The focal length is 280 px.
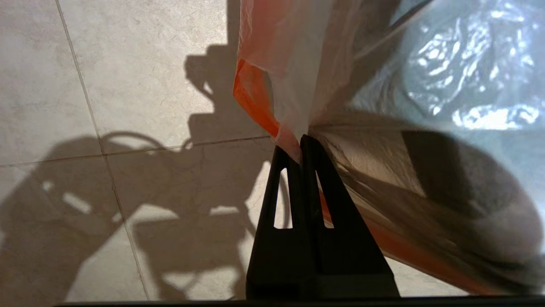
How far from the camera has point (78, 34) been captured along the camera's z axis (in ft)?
0.940

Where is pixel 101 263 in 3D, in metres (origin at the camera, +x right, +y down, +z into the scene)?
(-0.233, 0.145, 0.380)

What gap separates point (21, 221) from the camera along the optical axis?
0.354 m

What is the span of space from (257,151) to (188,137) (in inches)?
3.31

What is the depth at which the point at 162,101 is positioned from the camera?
1.029ft

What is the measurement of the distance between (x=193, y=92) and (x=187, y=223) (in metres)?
0.171

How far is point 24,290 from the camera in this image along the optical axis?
0.388 metres

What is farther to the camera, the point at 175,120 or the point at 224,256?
the point at 224,256

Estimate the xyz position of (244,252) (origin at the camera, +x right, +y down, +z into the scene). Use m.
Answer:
(-0.038, 0.132, 0.386)

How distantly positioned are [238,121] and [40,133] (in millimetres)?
229

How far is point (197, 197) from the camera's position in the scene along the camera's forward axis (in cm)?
35.5

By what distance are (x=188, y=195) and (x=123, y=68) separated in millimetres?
163

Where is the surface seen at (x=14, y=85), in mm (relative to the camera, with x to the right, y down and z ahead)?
(-278, -79, 300)

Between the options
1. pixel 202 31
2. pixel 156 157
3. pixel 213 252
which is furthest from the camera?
pixel 213 252

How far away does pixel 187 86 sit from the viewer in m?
0.310

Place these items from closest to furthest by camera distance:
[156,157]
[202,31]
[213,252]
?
1. [202,31]
2. [156,157]
3. [213,252]

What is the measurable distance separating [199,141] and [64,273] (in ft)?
0.898

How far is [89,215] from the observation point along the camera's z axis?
0.356m

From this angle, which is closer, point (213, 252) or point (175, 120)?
point (175, 120)

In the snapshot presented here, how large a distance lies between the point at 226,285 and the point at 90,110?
0.291 meters

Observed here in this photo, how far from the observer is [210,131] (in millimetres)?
328

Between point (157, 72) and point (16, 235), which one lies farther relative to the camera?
point (16, 235)

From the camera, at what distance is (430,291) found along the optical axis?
42.0 centimetres
